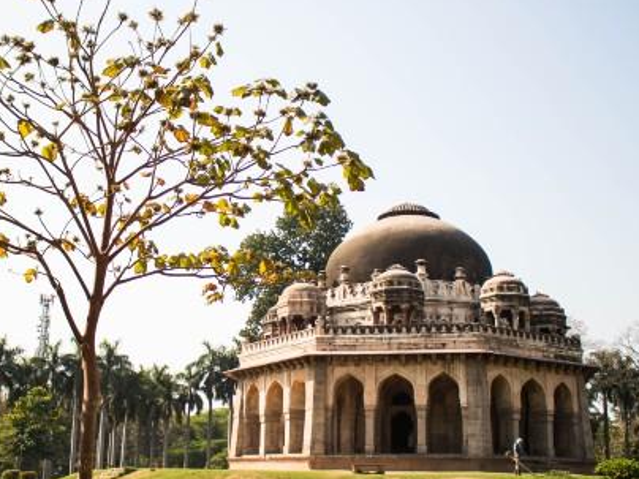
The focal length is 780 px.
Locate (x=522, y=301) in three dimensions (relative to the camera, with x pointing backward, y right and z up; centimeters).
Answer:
(-3616, 930, -284)

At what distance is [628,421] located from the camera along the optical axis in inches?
1890

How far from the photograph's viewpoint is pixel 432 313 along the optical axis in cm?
3672

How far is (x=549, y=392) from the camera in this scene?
1356 inches

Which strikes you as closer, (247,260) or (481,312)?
(247,260)

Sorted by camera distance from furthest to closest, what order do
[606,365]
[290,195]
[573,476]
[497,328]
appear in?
1. [606,365]
2. [497,328]
3. [573,476]
4. [290,195]

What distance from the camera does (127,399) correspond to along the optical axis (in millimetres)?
50973

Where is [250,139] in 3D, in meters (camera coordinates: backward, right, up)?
(-9.84, -0.88, 1.26)

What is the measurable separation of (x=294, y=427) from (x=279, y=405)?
2.42 meters

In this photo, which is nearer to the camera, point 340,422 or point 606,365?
point 340,422

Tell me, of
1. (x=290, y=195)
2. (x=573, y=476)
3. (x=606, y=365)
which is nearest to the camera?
(x=290, y=195)

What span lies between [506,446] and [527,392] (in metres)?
3.47

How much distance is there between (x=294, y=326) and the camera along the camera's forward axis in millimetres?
36693

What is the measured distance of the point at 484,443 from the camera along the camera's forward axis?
3074cm

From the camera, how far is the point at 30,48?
983 cm

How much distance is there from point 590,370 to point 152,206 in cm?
3040

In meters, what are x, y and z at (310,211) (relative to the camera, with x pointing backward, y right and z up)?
(-9.79, -0.11, 0.36)

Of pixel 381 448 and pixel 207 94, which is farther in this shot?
pixel 381 448

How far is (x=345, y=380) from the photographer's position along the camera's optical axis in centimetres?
3381

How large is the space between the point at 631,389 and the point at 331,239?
811 inches

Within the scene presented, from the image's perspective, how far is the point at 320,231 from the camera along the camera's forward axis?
172ft

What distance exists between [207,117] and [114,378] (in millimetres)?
44502

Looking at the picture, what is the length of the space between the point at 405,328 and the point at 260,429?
9.42 metres
